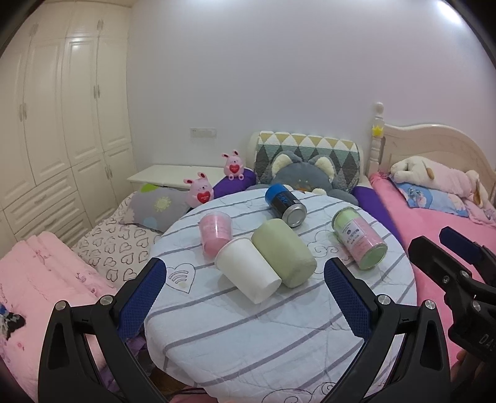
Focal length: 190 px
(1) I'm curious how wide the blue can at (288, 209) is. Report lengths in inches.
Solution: It's about 2.4 inches across.
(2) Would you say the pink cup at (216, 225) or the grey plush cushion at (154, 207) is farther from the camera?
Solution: The grey plush cushion is further away.
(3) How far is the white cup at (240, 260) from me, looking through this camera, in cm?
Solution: Estimated at 26.1 centimeters.
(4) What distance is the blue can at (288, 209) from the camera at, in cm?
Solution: Maybe 39.9 centimeters.
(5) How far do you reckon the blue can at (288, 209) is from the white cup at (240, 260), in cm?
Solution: Roughly 18.4 centimeters in a straight line.
